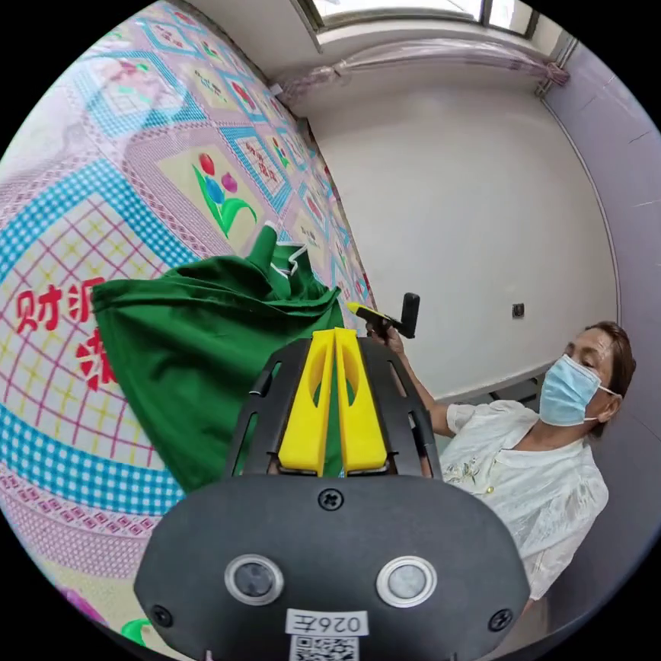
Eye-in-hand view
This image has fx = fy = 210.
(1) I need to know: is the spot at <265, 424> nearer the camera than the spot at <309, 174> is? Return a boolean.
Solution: true
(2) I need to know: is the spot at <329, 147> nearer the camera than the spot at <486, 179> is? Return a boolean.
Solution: false
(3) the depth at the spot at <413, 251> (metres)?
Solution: 1.31 meters
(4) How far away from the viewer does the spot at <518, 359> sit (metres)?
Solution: 1.26 meters
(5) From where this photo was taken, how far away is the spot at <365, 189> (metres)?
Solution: 1.29 meters
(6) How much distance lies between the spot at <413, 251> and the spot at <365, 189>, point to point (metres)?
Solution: 0.54 meters
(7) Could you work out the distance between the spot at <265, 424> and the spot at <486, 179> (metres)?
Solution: 1.83 meters
